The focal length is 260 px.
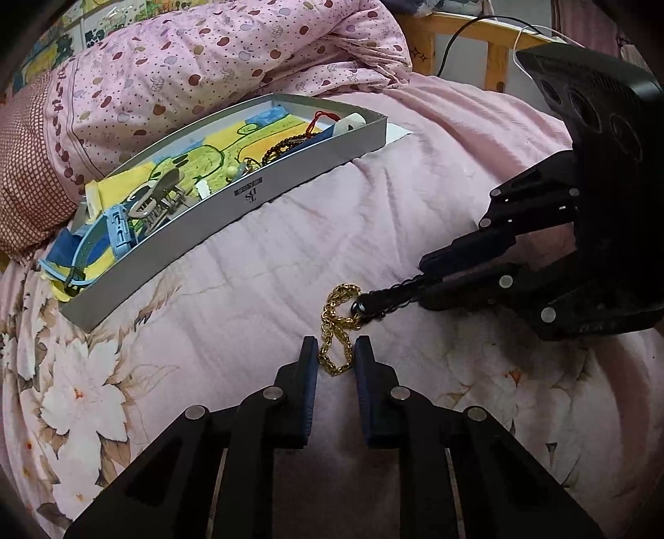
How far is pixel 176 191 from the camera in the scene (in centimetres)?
17.3

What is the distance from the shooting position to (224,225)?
0.579 ft

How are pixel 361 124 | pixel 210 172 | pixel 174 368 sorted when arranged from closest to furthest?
pixel 174 368 < pixel 361 124 < pixel 210 172

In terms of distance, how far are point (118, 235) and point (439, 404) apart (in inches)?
8.64

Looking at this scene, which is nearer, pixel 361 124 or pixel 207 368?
pixel 207 368

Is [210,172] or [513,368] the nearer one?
[513,368]

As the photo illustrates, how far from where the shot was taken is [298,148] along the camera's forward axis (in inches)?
7.01

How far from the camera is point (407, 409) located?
0.068 m

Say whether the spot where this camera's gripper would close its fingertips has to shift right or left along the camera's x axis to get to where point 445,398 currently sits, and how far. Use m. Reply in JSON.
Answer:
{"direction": "right", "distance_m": 0.050}

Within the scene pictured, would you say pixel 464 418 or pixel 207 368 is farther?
pixel 207 368

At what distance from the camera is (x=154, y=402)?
9.7 centimetres

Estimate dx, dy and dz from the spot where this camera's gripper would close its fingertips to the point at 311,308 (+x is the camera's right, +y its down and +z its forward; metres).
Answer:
(-0.011, -0.020, 0.000)

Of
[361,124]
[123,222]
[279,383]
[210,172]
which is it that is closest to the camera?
[279,383]

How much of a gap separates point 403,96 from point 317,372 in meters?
0.444

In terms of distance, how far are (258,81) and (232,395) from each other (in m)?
0.441

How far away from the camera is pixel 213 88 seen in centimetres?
26.2

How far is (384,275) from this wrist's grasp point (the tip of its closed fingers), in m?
0.048

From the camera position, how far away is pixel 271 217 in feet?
0.586

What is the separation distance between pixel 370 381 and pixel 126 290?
0.175 m

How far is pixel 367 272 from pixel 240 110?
1.173 ft

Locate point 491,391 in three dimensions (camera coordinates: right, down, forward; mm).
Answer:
(74, 52, 94)

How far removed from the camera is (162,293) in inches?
5.61

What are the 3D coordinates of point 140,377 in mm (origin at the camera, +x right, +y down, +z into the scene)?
(-109, 56, 106)

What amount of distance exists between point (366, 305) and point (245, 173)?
148 millimetres

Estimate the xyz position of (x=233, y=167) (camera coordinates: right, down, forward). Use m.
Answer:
(-0.085, -0.095, 0.191)

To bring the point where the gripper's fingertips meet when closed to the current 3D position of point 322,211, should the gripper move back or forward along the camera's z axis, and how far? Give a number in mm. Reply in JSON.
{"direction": "forward", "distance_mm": 46}

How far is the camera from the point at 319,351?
0.116 meters
